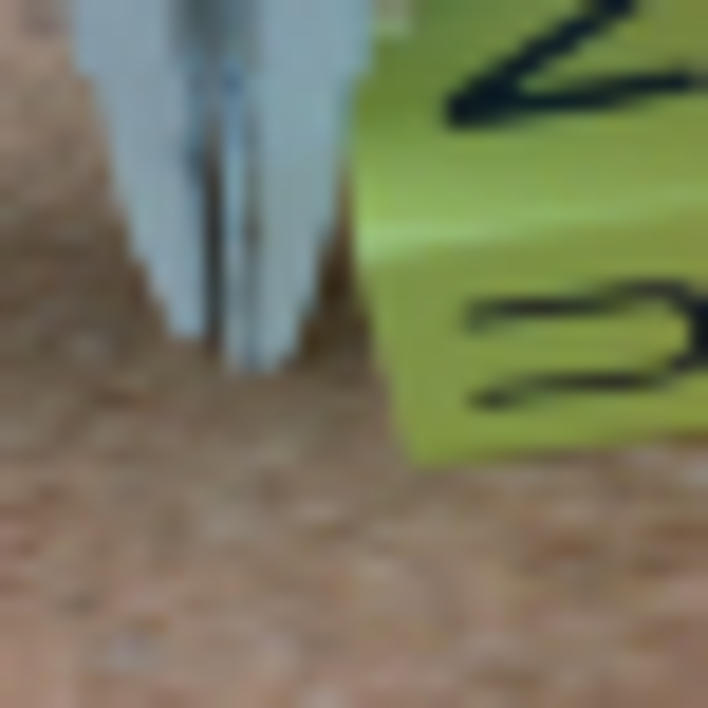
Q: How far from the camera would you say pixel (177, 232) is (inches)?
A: About 9.1in.
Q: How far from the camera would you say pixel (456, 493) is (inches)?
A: About 6.6in.
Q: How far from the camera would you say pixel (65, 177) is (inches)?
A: About 7.6in.
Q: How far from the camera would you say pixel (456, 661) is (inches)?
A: About 6.3in.
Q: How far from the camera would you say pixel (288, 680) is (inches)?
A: About 6.4in.
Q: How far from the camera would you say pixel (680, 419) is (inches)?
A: About 6.6in.
